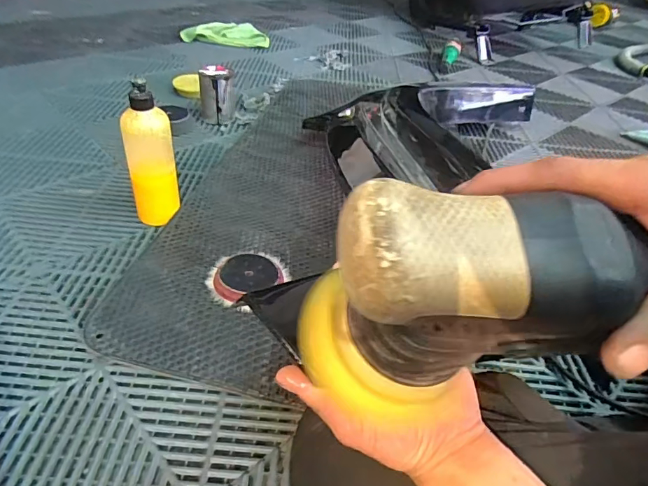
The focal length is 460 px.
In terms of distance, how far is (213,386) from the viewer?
1.621 feet

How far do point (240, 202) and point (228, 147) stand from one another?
0.194 m

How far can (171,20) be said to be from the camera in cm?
152.0

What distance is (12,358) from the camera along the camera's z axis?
50.8 cm

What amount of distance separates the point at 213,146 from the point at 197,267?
375 mm

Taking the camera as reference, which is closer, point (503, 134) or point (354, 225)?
point (354, 225)

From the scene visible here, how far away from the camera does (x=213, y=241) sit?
26.05 inches

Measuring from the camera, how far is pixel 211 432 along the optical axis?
1.508 ft

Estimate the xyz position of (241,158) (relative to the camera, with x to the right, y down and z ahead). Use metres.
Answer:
(-0.150, -0.153, 0.843)

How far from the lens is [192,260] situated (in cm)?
62.7

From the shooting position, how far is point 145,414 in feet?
1.544

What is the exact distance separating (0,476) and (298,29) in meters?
1.436

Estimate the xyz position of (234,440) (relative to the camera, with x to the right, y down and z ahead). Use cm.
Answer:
(-8.8, 19.4, 45.7)

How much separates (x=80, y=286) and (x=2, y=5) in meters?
1.280

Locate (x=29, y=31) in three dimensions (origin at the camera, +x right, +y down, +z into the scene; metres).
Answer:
(-0.829, -0.595, 1.306)

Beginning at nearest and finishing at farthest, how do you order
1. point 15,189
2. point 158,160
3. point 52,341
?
point 52,341 → point 158,160 → point 15,189

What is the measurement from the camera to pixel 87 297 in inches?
22.97

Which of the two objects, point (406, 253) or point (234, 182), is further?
point (234, 182)

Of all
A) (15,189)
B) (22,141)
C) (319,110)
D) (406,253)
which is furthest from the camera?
(319,110)

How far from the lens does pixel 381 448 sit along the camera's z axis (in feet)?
0.941

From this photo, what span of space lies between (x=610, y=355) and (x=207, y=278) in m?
0.493

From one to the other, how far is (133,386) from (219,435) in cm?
11.1

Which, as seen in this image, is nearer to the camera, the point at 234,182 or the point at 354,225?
the point at 354,225
